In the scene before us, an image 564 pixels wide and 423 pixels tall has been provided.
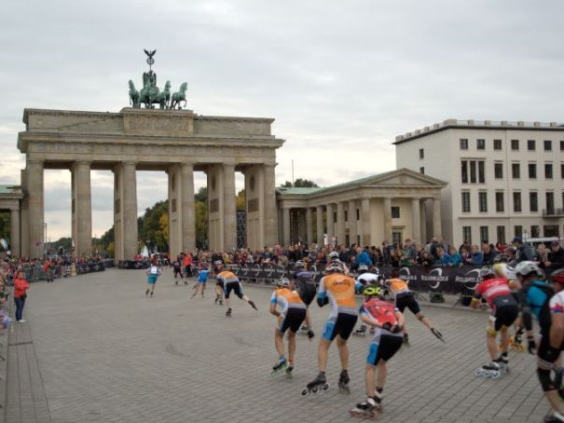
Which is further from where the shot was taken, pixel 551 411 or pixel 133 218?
pixel 133 218

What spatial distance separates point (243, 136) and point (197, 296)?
154ft

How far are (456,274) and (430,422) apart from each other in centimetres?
1534

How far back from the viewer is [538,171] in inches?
3028

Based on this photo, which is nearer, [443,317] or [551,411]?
[551,411]

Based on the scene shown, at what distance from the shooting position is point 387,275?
88.9 ft

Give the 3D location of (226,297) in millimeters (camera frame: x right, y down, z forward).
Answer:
(-1834, 2875, 23281)

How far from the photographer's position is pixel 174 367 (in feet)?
44.8

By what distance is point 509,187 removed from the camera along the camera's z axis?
3009 inches

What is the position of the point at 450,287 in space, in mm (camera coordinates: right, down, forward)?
(5781, 2603, 23916)

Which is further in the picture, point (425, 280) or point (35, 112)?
point (35, 112)

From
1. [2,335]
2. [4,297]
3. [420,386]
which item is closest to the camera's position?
[420,386]

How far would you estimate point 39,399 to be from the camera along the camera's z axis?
11102 mm

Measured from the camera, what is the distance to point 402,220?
247 ft

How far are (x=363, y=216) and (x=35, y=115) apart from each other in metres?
34.3

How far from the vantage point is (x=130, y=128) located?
7320cm

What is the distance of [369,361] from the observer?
962cm

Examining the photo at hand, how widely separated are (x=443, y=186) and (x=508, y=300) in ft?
206

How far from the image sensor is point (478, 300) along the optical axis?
44.3ft

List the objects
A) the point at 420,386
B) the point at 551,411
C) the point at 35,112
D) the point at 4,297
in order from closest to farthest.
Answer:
the point at 551,411
the point at 420,386
the point at 4,297
the point at 35,112

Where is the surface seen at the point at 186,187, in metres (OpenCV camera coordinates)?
(-10.31, -2.58, 75.70)

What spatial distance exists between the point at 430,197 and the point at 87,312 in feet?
172

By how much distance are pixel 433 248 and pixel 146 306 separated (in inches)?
457
